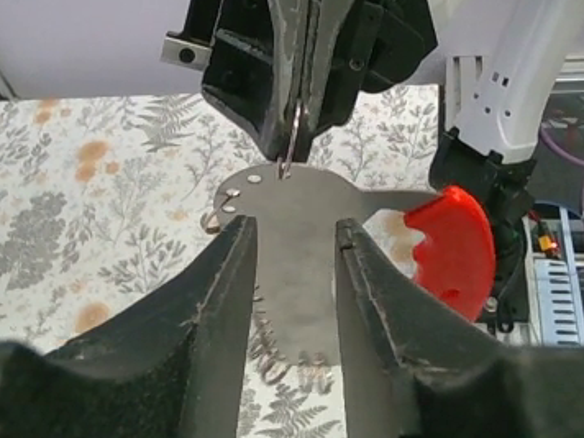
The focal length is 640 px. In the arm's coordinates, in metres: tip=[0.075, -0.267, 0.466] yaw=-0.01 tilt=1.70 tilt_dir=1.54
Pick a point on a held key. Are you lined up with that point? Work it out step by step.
Held key: at (296, 260)
Going straight down, the gripper lands at: (304, 293)
Offset right in the image ≈ -0.001 m
Offset up in the image ≈ 0.008 m
Image right, in the arm's axes = (cos(yaw), sin(yaw)) = (cos(-0.01), sin(-0.01)) = (1.000, -0.010)
Image up, in the arm's axes = (-sin(yaw), cos(yaw)) = (0.010, 1.000)
Move = offset right × image right + offset up × image up = -0.001 × (1.000, -0.010) + 0.008 × (0.010, 1.000) = (-0.001, 0.008) m
Goal = tip + move = (0.075, -0.267) + (-0.001, 0.008) = (0.074, -0.259) m
Length of the move = √((-0.001)² + 0.008²) = 0.008 m
Lined up (within 0.02 m)? 0.008 < 0.02, so yes
